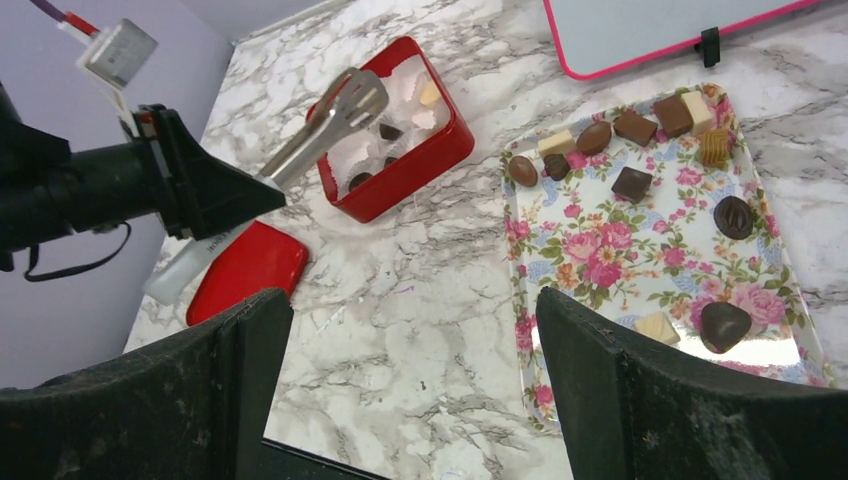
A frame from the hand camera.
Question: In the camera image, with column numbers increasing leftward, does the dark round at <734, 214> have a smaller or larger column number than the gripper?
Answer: smaller

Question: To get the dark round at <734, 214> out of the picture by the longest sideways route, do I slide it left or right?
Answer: left

